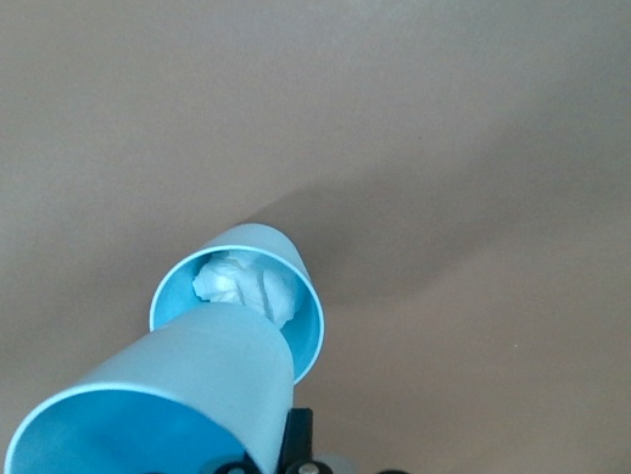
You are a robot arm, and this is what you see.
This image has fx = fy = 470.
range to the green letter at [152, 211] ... No green letter visible
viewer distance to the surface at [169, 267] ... 272 mm
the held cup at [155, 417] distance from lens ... 175 mm
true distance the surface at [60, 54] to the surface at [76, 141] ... 43 mm
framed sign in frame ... No
